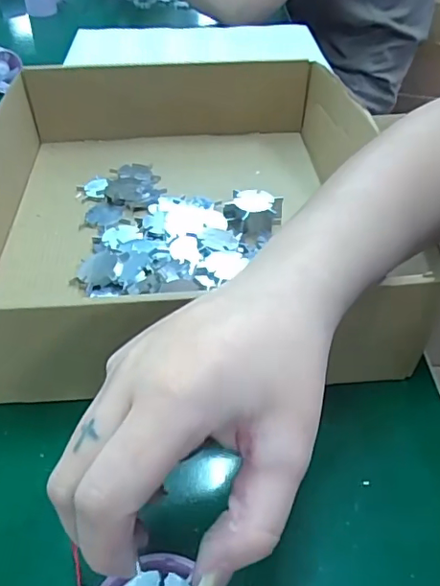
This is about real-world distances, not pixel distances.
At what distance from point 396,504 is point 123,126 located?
0.450 m

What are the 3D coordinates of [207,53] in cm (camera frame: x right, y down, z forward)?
(-1.9, -36.6, 81.1)

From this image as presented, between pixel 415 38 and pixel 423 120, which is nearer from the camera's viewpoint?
pixel 423 120

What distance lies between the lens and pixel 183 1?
96.0 cm

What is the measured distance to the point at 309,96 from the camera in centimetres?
54.6

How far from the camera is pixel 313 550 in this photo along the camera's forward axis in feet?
0.858

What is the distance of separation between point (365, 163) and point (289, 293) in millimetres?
111

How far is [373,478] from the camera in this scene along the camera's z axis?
0.947 feet

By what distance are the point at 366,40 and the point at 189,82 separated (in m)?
0.591

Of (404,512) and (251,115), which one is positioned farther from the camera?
(251,115)

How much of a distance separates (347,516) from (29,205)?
367mm

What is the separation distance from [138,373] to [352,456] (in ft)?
0.538

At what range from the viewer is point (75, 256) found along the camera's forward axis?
424mm

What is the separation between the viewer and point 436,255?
32.8cm

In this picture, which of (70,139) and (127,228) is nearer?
(127,228)

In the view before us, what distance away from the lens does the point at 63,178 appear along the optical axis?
0.509m

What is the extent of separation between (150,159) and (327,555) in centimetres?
39.8

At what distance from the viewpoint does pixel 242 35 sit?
780mm

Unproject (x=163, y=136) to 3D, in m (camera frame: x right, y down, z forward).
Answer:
(-0.062, -0.170, 0.577)

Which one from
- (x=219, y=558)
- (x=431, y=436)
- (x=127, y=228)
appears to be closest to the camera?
(x=219, y=558)

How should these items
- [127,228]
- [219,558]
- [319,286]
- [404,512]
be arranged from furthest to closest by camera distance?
[127,228], [404,512], [319,286], [219,558]

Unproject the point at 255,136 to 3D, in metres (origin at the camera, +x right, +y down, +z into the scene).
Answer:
(0.038, -0.169, 0.575)

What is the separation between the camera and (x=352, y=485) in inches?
11.23
